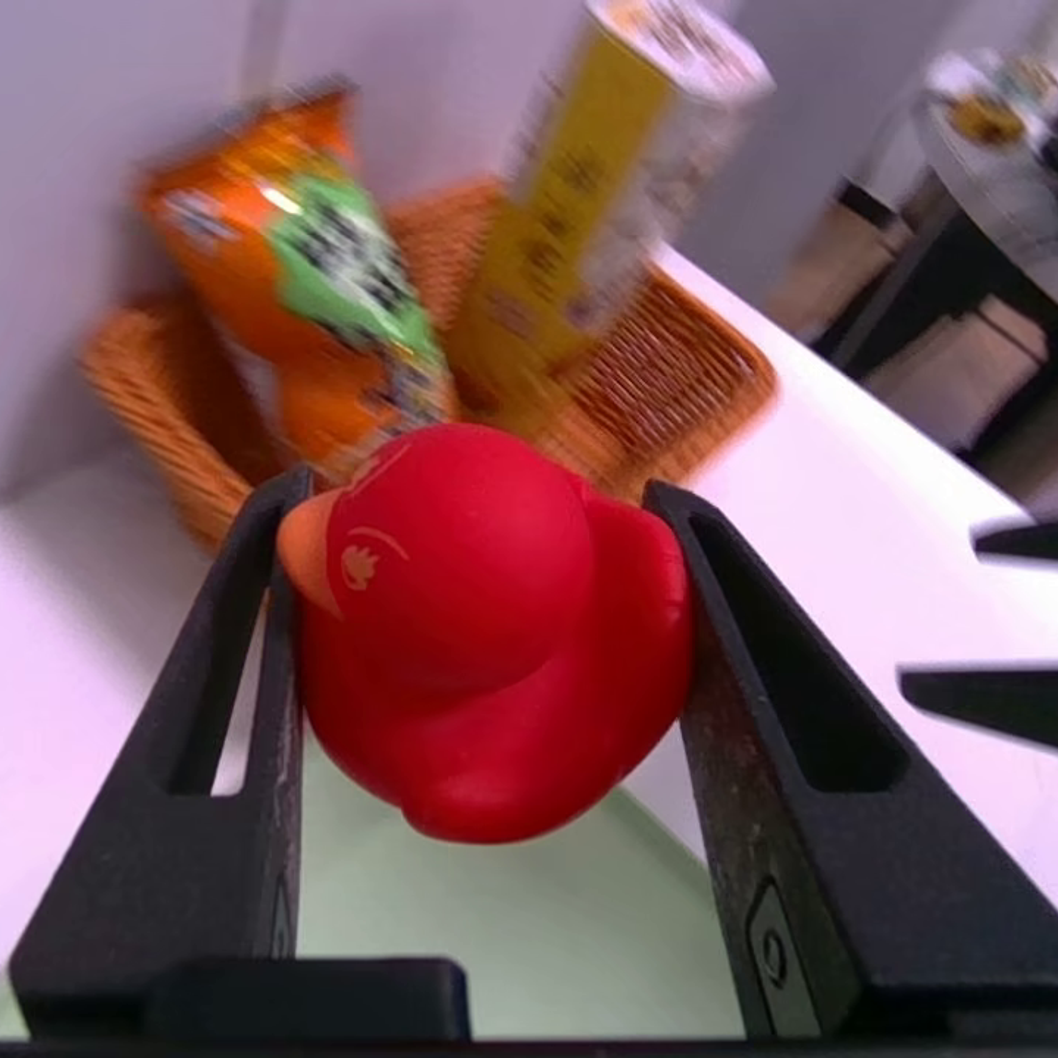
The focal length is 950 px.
Query: Would a 8 centimetres slot accommodate the red rubber duck at pixel 490,582 widthwise?
Result: yes
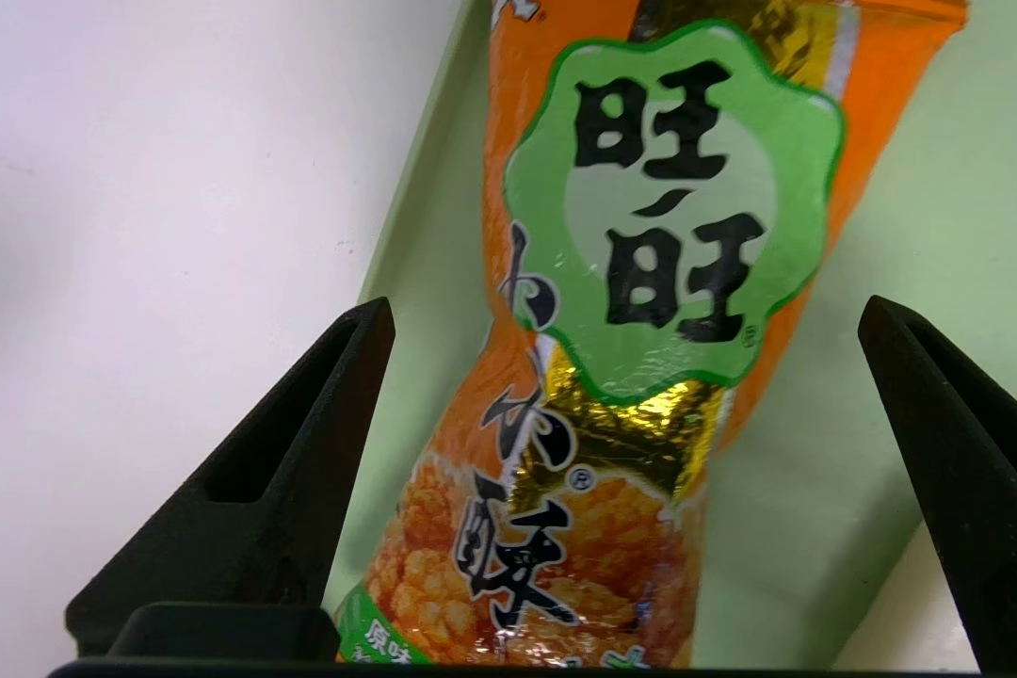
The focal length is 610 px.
Query: Would a 10 centimetres slot accommodate the green label at pixel 669,172 widthwise?
Result: yes
